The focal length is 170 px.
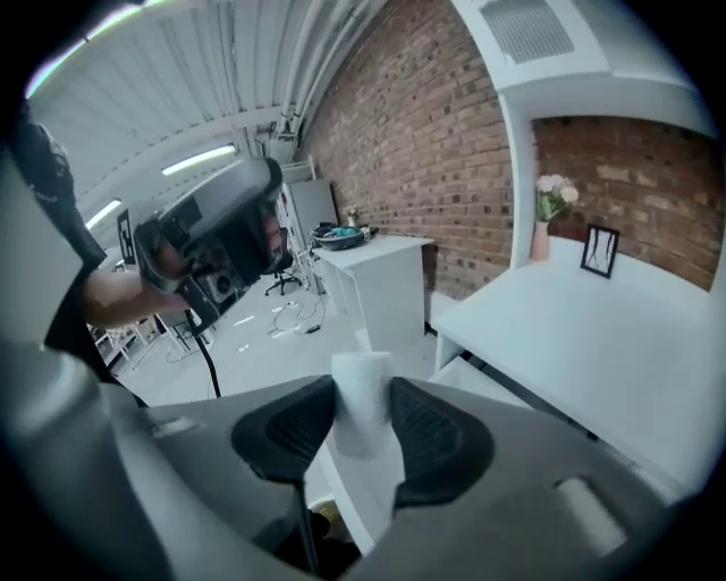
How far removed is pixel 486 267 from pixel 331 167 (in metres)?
2.216

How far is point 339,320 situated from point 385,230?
1063 millimetres

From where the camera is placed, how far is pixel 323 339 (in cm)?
164.0

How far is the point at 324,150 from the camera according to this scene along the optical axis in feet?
6.427

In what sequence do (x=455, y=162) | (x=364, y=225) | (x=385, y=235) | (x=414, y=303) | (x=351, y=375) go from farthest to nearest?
1. (x=364, y=225)
2. (x=385, y=235)
3. (x=414, y=303)
4. (x=455, y=162)
5. (x=351, y=375)

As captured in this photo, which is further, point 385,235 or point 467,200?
point 385,235

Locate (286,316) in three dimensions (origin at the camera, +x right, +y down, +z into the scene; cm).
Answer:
(-105.8, 33.3, 218.3)

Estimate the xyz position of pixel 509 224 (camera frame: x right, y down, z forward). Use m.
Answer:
(0.688, -0.319, 0.638)

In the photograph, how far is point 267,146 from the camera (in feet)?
8.057

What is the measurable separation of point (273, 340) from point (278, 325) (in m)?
0.306

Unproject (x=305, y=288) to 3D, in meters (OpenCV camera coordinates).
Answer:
(-1.009, -0.044, 2.836)

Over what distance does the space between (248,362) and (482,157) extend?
2.424 meters

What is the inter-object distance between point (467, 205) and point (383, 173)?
79.6 centimetres

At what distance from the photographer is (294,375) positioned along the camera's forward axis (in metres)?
1.313

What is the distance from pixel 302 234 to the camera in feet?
7.172

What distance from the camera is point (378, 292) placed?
1006mm

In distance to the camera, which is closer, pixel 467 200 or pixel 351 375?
pixel 351 375

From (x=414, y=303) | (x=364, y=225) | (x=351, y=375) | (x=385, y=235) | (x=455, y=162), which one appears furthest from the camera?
(x=364, y=225)

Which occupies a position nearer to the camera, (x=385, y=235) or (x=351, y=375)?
(x=351, y=375)

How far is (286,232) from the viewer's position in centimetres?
291.1

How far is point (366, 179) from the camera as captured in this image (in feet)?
4.845

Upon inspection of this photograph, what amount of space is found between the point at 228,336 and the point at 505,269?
3.009 m

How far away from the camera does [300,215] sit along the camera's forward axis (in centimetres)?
207.6
